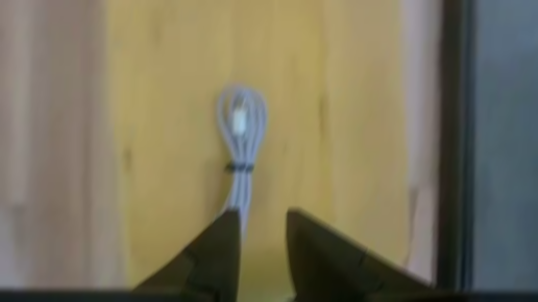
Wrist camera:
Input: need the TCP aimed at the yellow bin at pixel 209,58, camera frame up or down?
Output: up
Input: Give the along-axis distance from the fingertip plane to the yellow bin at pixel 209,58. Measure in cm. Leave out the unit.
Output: 15.8
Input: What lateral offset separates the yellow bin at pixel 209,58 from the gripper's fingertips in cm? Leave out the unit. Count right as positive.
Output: -2.8
